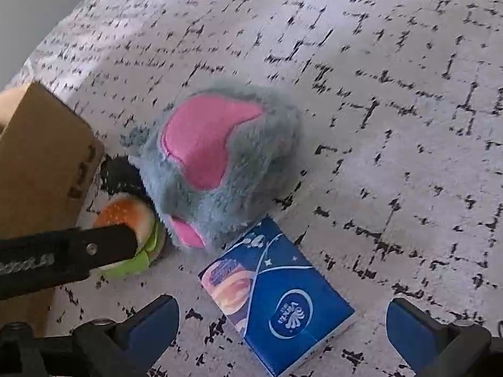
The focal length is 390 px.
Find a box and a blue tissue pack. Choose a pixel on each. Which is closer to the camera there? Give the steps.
Box: pixel (18, 165), depth ≈ 23.7 cm
Blue tissue pack: pixel (271, 293), depth ≈ 18.8 cm
Compare the depths: 18.8 < 23.7
Closer: blue tissue pack
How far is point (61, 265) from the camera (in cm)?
12.9
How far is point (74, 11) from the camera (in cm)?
52.4
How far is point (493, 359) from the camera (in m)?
0.075
